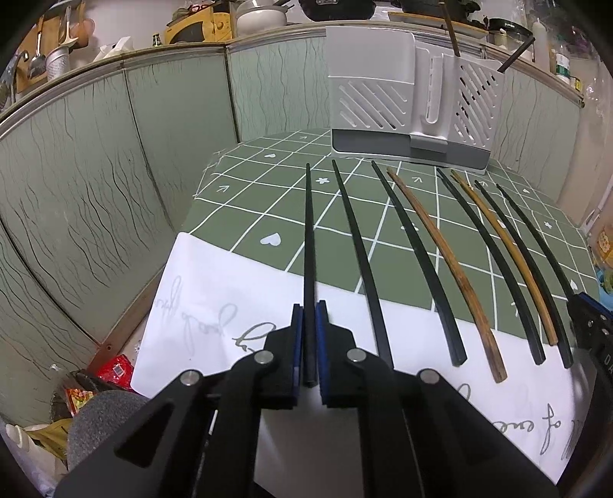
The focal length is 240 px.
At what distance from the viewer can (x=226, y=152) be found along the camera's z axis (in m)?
0.332

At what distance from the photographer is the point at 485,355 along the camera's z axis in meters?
0.096

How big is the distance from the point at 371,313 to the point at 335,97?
245mm

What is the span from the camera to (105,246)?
0.461 meters

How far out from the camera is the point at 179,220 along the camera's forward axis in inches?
28.42

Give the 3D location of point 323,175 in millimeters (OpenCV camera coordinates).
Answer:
(18, -89, 251)

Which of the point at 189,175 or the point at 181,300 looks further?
the point at 189,175

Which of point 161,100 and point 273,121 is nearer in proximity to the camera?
point 161,100

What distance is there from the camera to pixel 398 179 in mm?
235

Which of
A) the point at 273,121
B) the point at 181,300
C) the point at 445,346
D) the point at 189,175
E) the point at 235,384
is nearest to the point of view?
the point at 235,384

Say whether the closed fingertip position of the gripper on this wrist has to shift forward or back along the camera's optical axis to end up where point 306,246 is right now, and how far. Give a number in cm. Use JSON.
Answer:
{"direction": "forward", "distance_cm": 3.9}

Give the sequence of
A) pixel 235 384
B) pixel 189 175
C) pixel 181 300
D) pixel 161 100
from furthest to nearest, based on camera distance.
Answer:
pixel 189 175, pixel 161 100, pixel 181 300, pixel 235 384

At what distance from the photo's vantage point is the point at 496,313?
0.375ft

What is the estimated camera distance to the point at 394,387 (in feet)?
0.202

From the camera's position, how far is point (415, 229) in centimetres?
17.5

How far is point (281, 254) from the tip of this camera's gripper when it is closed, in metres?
0.053

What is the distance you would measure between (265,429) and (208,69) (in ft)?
3.173

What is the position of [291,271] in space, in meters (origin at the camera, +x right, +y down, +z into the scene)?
(-0.010, 0.010, 0.153)

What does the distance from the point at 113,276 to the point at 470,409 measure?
29.68 inches

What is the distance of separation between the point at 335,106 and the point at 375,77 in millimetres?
69

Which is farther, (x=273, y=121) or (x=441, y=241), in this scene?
(x=273, y=121)

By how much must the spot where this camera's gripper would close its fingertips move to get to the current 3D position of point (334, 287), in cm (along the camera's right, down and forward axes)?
(1.7, -1.5, 1.1)

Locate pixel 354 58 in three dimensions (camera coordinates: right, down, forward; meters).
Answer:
(0.059, -0.242, 0.209)

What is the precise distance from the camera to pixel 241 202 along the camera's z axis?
0.220m

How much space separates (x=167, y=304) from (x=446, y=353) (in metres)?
0.179

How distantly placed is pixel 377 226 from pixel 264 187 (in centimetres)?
12.8

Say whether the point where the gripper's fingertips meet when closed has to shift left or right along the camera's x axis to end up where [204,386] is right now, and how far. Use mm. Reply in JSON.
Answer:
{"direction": "left", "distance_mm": 33}
